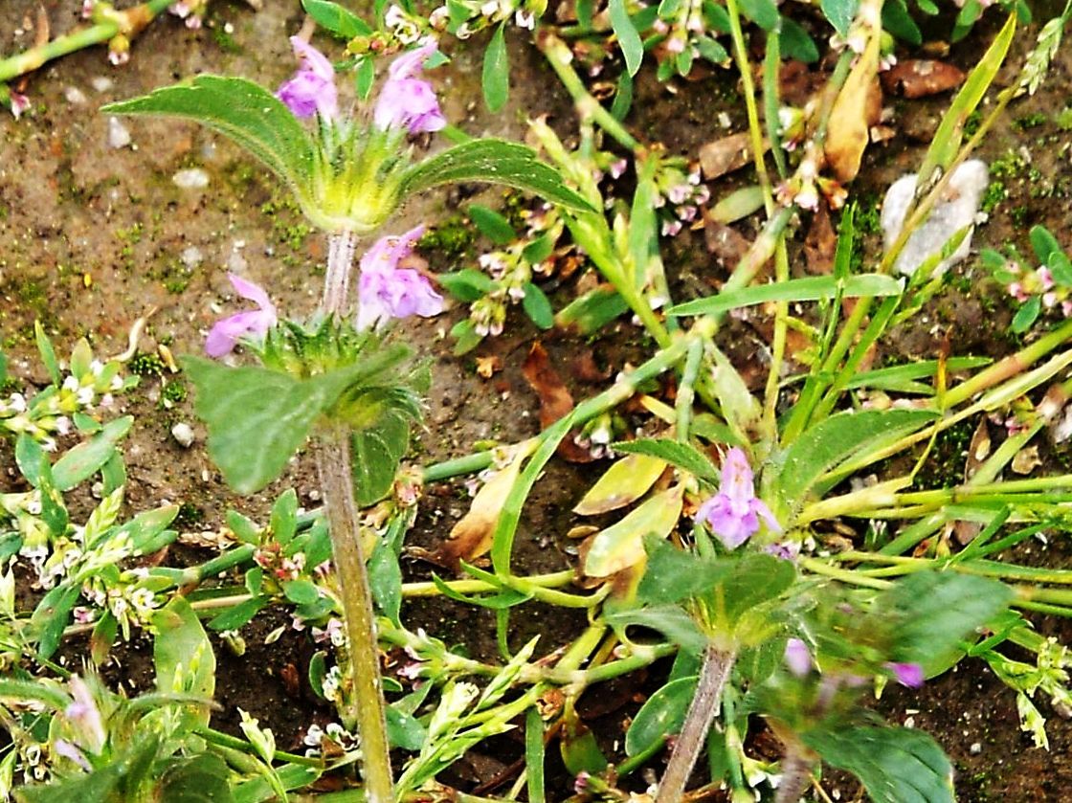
Which has the larger distance to the camera, the green leaf seen at (793, 293) or the leaf with toothed margin seen at (492, 170)?
That's the green leaf.
Which is at a greater distance from the camera, the white stone seen at (938, 219) or the thick upright stem seen at (355, 558)?
The white stone, by depth.
